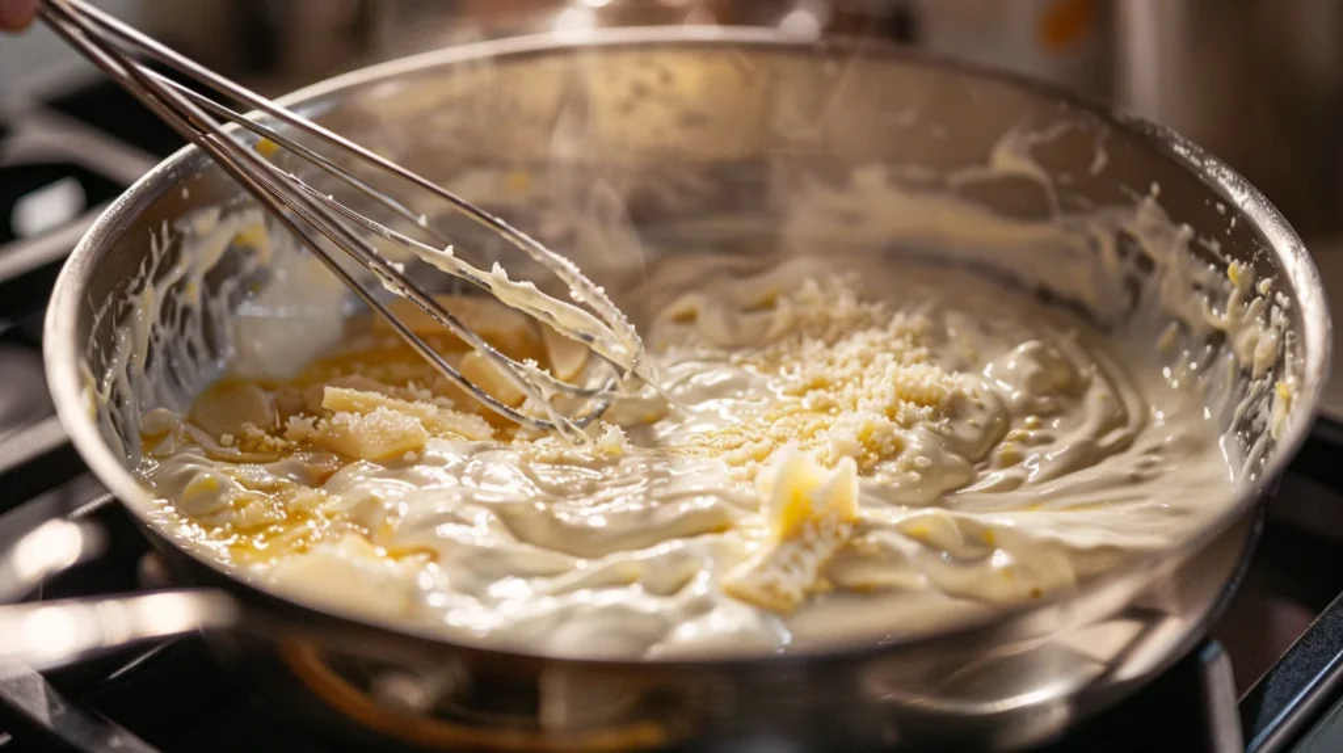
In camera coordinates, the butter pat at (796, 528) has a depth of 41.4 centimetres.
